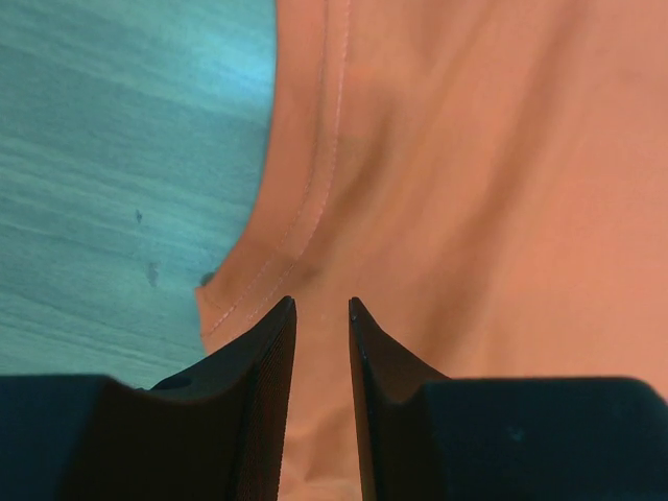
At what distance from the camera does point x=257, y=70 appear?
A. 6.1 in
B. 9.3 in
A.
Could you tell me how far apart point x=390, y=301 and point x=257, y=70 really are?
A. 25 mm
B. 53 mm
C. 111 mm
C.
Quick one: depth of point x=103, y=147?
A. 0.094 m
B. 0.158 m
B.
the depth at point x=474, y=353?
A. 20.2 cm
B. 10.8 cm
A.
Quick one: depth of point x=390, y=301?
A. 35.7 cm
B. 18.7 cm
B.
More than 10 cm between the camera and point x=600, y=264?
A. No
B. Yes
B.
